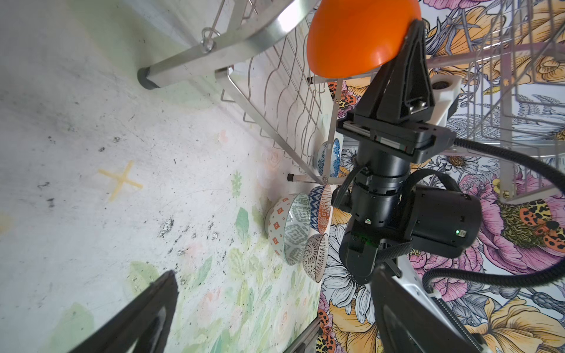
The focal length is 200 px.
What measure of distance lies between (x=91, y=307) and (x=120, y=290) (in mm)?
19

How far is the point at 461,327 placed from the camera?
0.851ft

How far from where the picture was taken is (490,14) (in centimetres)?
38.8

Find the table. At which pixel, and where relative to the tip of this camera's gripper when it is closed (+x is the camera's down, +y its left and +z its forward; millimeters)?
(122,122), offset (-85, 118, 61)

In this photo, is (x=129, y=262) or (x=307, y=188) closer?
(x=129, y=262)

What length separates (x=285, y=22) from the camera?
4.07 inches

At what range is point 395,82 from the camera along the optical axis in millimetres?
179

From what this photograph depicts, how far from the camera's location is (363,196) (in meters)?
0.242

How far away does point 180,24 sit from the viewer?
189 mm

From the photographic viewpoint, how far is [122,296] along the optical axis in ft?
0.542

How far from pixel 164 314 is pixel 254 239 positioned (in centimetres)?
25.5

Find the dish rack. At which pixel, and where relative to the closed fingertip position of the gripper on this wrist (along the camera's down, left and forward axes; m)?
[274, 101], offset (-0.165, 0.000, 0.260)

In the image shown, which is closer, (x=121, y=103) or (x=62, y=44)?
(x=62, y=44)

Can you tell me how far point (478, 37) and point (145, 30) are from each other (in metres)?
0.628

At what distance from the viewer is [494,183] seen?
705mm

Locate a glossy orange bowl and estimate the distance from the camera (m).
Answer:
(354, 37), 0.174 m

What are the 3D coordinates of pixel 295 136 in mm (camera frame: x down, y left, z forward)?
(-70, -43, 440)

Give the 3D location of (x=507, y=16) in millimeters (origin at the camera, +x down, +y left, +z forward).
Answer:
(-272, -440, 376)

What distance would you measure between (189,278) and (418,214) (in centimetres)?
26.3
